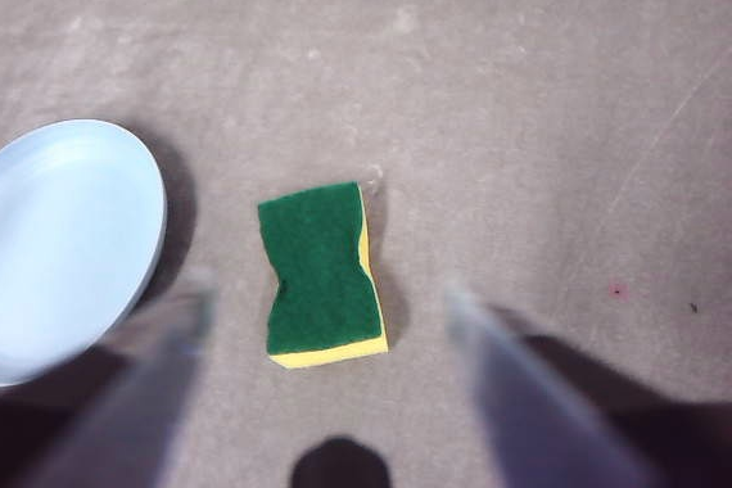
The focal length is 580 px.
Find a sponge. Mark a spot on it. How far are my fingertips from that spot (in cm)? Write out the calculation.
Where the fingertips would meet: at (330, 289), depth ≈ 13.4 cm
Sponge: at (321, 271), depth ≈ 34.4 cm
Ahead = object depth − fingertip depth = 34.4 − 13.4 = 21.0 cm
Right of the fingertips ≈ -0.6 cm
Down from the fingertips ≈ 3.0 cm
Straight-line distance = √(ahead² + right² + down²) = √(21.0² + (-0.6)² + 3.0²) = 21.2 cm
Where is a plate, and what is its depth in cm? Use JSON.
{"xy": [37, 249], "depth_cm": 44.2}
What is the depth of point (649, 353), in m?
0.306
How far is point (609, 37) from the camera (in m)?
0.396
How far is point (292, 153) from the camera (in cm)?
42.6
